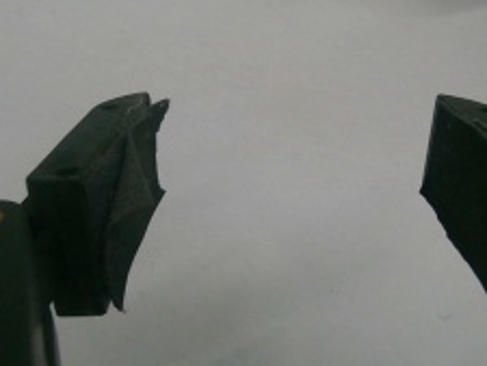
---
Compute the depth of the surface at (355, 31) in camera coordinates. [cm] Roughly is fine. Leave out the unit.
26
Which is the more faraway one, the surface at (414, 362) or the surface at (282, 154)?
surface at (282, 154)
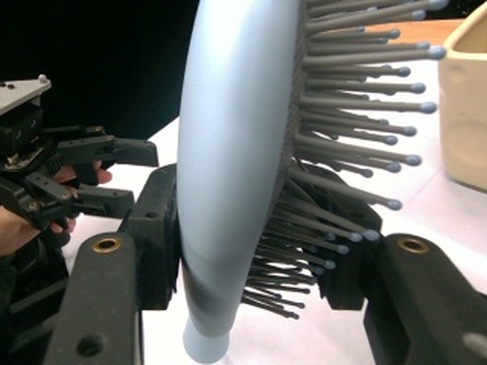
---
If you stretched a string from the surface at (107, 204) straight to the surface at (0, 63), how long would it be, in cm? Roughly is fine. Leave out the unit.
82
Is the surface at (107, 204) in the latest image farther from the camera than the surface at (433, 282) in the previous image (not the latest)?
Yep.
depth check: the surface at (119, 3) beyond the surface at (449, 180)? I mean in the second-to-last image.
Yep.
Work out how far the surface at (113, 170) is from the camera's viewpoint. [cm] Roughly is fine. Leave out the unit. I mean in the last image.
49
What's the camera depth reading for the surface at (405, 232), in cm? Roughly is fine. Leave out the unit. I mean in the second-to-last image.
17
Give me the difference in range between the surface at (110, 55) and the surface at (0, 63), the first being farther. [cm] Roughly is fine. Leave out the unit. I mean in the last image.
19
